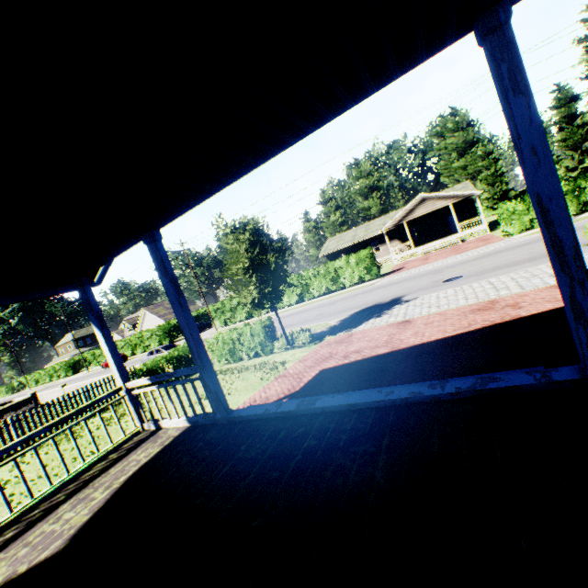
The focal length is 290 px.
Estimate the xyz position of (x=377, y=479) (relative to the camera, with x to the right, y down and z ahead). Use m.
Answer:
(0.75, 1.68, 2.66)

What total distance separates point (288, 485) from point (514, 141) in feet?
13.0

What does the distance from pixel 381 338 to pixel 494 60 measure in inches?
347

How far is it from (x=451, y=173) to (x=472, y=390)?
277ft

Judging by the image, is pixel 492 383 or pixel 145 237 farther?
pixel 145 237

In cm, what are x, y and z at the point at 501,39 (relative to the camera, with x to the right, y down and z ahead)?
(177, -217, 251)

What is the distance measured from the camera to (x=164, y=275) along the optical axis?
4.94 meters

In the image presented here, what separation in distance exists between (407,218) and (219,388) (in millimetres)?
34505

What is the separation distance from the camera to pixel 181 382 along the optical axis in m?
5.48

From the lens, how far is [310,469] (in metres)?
3.13

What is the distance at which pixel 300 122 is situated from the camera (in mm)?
3178

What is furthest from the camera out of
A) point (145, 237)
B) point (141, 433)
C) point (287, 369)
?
point (287, 369)

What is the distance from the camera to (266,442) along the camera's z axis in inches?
157

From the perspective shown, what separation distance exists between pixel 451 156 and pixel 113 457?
87.2 m

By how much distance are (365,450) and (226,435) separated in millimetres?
2433

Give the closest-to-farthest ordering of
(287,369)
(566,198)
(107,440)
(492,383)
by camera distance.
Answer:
(492,383), (107,440), (287,369), (566,198)

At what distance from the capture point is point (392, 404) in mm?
3736

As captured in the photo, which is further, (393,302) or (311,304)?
(311,304)

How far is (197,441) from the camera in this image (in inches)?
189

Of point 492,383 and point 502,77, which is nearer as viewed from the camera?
point 502,77

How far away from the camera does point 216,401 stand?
16.7 ft

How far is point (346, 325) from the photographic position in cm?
1491

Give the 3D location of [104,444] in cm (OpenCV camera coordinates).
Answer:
(-530, 420, 822)
